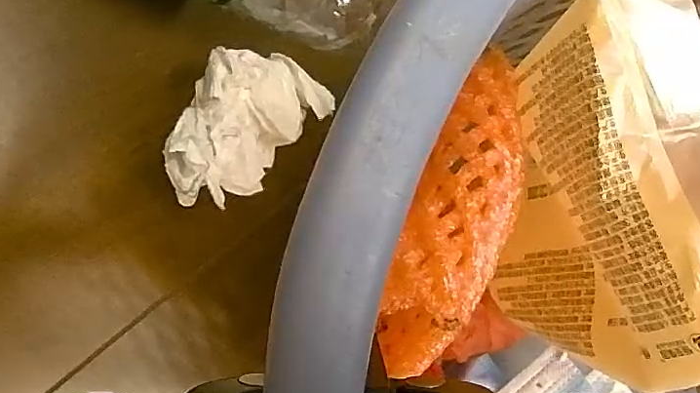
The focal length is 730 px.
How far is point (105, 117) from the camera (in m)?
0.230
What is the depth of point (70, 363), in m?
0.223
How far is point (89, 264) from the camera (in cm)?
22.8
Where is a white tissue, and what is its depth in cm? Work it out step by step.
Location: (248, 109)
Edge pixels: (174, 187), (291, 60)
Size in the image = √((291 − 174)² + (187 − 60)²) = 173 px
Real size ≈ 5.7 cm
Distance from the camera = focal length × real size ÷ size in the image = 730 × 5.7 ÷ 173 = 24.1 cm
